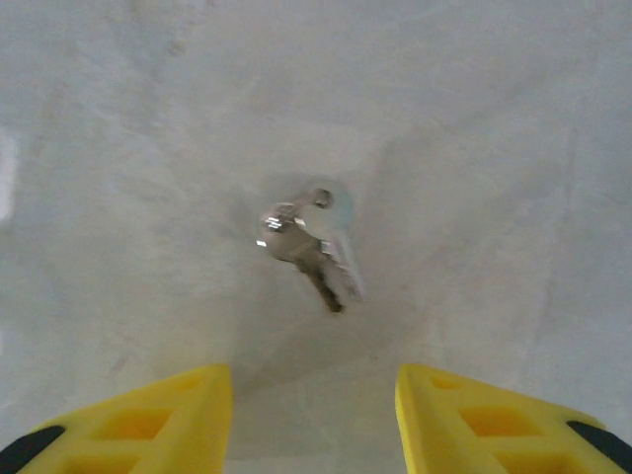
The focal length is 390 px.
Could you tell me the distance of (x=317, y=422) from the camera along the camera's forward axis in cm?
9.9

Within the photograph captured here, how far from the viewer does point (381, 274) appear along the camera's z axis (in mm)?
98

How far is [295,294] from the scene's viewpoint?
9.7 cm

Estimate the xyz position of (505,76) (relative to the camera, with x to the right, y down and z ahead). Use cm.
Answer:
(5.0, -4.1, 9.8)

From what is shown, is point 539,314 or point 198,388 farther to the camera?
point 539,314

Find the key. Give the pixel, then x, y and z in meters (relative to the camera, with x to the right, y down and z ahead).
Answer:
(306, 247), at (-0.001, 0.002, 0.096)

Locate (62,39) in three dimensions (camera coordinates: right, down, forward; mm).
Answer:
(-58, -47, 90)

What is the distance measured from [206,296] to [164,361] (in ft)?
0.063

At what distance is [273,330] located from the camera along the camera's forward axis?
0.097 meters

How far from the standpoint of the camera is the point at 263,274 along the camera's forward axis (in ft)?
0.315

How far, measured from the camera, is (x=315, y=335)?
97mm

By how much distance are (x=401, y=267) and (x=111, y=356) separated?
75 millimetres

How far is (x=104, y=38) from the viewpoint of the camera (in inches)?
3.57

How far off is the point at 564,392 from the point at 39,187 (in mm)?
143

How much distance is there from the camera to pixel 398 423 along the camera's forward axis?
0.100 meters

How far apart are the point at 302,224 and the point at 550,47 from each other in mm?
78

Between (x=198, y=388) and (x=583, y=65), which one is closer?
(x=198, y=388)
